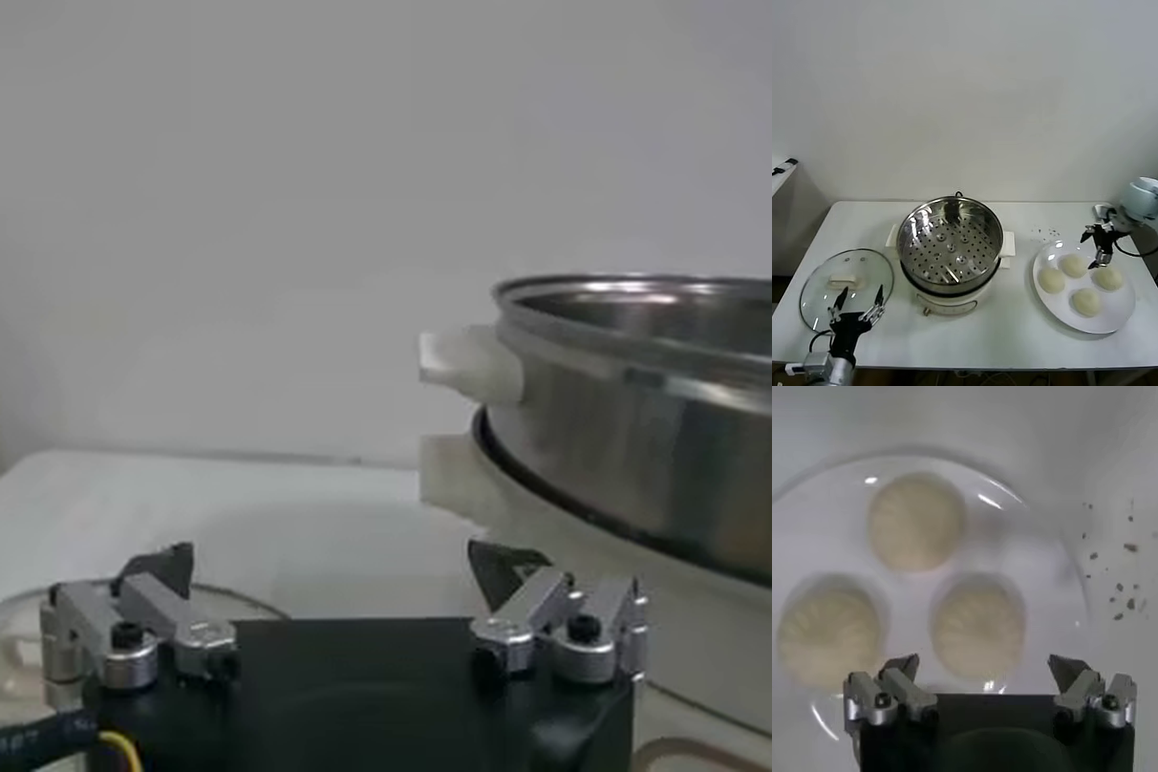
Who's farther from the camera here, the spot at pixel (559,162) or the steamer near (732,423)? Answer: the spot at pixel (559,162)
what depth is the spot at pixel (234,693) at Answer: 143 mm
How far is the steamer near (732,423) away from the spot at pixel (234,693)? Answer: 179 mm
